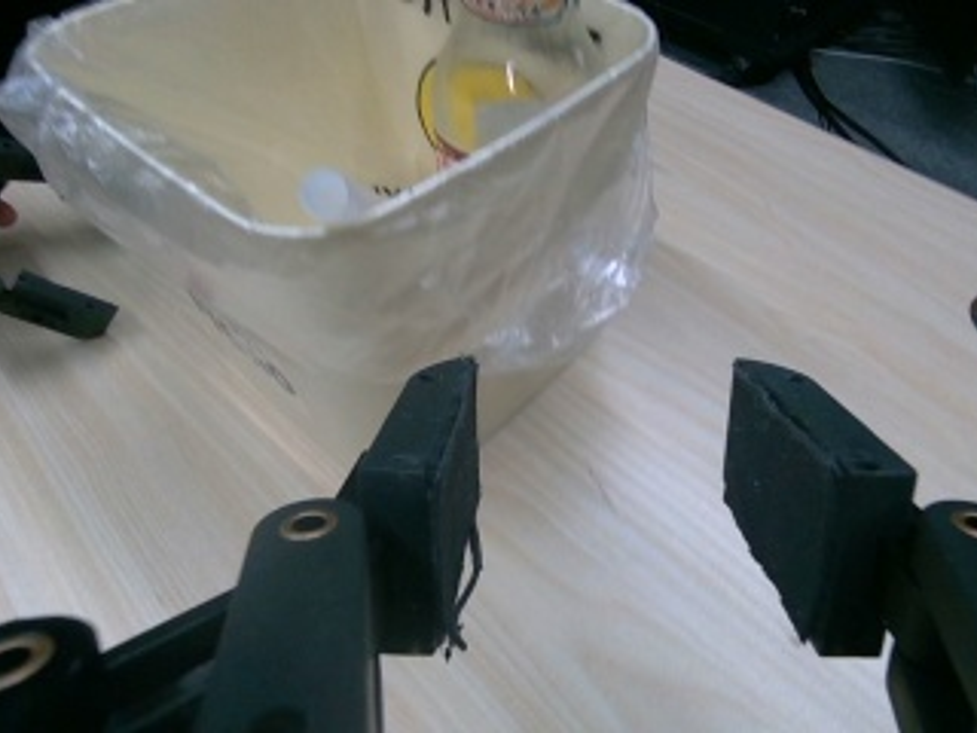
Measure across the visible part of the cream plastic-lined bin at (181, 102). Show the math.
Real size ≈ 17.9 cm
Edges: (87, 216), (651, 216)
Apparent size = 651 - 87 = 564 px
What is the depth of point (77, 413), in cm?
29.0
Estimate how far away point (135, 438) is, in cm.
28.3
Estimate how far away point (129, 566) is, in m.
0.248
